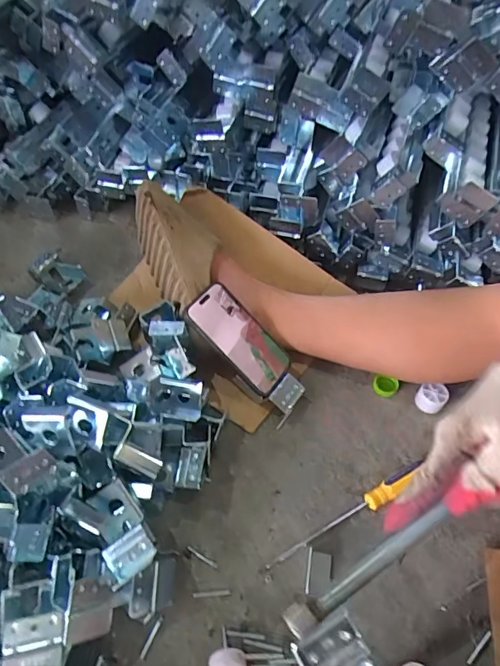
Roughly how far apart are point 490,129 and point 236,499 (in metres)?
0.621

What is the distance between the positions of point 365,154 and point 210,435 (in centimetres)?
43.6

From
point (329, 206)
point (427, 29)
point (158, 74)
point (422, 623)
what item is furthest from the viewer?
point (158, 74)

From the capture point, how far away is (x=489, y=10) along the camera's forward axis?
571 mm

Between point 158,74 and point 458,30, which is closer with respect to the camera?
point 458,30

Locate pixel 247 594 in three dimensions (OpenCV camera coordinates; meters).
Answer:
(-0.003, 0.268, 0.480)

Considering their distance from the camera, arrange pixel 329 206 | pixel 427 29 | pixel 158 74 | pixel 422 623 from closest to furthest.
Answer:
pixel 422 623 → pixel 427 29 → pixel 329 206 → pixel 158 74

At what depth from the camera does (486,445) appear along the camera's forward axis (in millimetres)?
339

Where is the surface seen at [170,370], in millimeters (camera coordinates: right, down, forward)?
(-98, 46, 576)

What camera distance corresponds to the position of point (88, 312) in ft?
2.184

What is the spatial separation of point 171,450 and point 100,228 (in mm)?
464

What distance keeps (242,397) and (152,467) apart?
17.1 centimetres

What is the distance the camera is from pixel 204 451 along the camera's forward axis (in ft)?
1.738

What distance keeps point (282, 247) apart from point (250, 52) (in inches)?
12.12

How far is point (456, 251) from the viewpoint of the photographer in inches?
24.98

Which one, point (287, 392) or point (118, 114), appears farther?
point (118, 114)

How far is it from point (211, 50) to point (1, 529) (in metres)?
0.665

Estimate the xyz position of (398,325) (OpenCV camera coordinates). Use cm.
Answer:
(17.9, -0.8, 57.5)

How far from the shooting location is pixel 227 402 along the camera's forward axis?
2.009ft

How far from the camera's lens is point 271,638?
0.458 metres

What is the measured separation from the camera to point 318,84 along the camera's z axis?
648mm

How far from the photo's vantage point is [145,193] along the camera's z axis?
0.616 m

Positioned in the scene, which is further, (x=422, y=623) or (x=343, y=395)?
(x=343, y=395)
